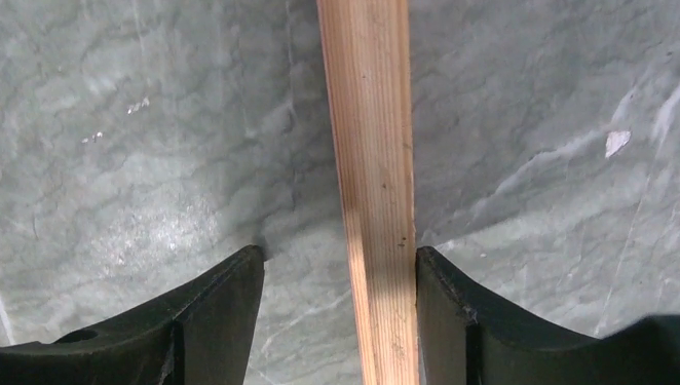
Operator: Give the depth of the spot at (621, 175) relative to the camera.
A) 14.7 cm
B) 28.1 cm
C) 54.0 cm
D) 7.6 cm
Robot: A
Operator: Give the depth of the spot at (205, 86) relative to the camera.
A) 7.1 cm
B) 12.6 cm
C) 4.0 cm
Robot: B
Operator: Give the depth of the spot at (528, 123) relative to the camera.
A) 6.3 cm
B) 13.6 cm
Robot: B
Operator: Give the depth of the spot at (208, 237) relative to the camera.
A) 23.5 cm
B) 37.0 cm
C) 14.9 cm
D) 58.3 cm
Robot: C
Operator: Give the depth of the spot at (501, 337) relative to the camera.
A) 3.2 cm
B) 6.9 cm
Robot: B
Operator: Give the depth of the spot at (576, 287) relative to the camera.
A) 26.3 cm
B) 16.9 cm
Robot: B
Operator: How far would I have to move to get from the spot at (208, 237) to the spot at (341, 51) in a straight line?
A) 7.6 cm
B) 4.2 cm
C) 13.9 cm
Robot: A
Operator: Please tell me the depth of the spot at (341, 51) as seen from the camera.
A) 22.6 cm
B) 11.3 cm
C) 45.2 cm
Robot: B
